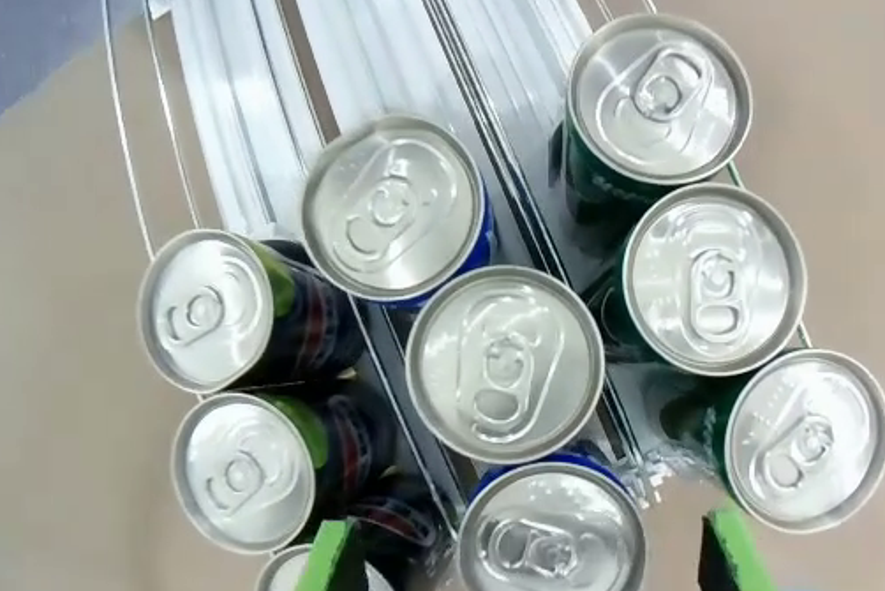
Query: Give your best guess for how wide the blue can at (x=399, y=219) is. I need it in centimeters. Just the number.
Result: 5.1
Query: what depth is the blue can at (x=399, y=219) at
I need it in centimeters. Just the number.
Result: 16.6
